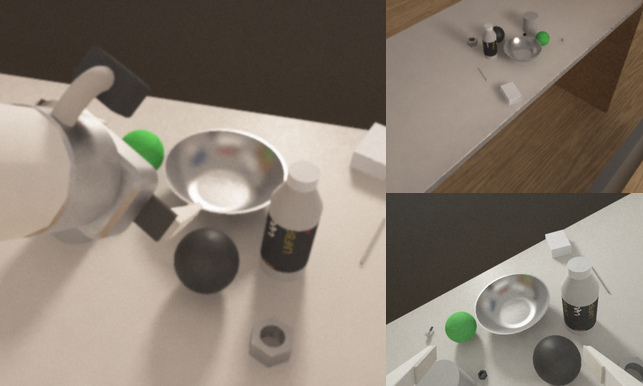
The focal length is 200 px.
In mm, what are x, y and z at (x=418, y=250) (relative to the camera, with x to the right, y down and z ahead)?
(-361, -147, 733)

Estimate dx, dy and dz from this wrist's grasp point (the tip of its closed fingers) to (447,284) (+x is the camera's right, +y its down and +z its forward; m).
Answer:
(-0.297, -0.066, 0.740)

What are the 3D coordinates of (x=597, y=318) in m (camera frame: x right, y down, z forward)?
(0.145, 0.051, 0.339)

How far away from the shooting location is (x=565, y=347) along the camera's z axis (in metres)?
0.253

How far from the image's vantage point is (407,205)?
2.098 ft

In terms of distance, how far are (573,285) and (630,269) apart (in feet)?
0.696

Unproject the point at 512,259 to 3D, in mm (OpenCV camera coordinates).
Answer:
(-5, -80, 514)

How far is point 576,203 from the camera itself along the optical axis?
954 millimetres

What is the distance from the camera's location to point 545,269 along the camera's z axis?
45.7 cm

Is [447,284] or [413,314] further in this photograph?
[447,284]

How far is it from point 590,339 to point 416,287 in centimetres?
73.3

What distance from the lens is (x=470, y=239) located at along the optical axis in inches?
31.76

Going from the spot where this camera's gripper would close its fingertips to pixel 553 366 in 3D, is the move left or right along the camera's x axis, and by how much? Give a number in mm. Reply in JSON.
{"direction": "right", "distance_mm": 52}

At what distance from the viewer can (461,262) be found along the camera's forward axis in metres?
0.847

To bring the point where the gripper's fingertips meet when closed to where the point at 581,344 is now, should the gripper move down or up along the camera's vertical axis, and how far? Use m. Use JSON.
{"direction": "down", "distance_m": 0.045}

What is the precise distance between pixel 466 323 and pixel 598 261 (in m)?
0.310

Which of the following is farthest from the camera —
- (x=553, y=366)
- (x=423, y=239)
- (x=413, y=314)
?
(x=423, y=239)

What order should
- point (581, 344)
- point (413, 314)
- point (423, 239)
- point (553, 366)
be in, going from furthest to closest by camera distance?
point (423, 239), point (413, 314), point (581, 344), point (553, 366)

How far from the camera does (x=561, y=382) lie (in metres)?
0.248

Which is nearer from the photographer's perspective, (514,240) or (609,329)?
(609,329)

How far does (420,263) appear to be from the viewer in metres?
0.765

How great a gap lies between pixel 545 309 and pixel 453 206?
1.872 feet

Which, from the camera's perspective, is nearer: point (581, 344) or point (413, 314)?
point (581, 344)

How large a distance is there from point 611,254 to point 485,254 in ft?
1.869

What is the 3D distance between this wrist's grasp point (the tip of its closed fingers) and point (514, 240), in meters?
0.819

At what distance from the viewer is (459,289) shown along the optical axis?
0.483 m

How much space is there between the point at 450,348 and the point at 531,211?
0.703 metres
